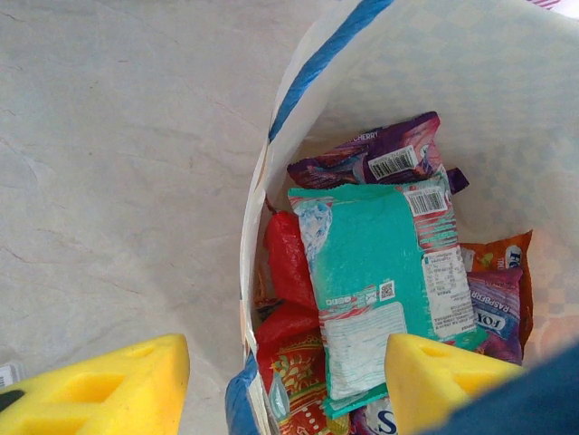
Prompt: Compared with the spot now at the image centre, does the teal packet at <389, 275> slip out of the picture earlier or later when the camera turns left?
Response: earlier

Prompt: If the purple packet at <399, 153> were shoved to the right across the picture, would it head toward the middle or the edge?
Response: the edge

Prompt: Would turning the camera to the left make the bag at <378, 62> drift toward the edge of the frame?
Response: yes

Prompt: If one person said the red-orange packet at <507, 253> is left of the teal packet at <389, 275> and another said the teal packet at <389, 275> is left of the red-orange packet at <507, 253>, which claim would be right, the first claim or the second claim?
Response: the second claim

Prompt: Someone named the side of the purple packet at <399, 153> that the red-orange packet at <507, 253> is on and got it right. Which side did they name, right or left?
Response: right

